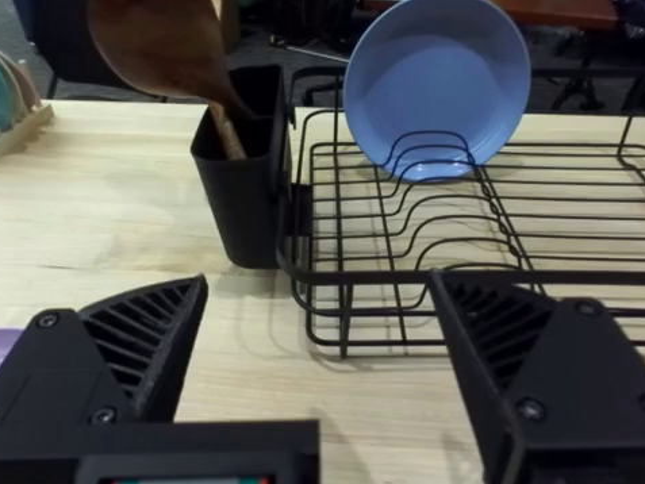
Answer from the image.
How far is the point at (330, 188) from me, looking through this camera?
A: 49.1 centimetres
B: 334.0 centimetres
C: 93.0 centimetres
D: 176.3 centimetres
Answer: A
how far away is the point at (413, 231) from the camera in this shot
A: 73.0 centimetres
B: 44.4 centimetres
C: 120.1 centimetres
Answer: B
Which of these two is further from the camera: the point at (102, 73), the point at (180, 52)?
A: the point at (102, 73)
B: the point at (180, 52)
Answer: A
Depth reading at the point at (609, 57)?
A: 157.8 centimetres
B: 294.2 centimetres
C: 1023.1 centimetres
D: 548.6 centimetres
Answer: B
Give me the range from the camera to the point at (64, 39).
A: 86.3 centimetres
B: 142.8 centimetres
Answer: B
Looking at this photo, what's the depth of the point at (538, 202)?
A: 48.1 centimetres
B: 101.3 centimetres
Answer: A
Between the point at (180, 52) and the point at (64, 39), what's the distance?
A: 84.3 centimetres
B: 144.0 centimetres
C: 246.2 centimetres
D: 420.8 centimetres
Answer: B
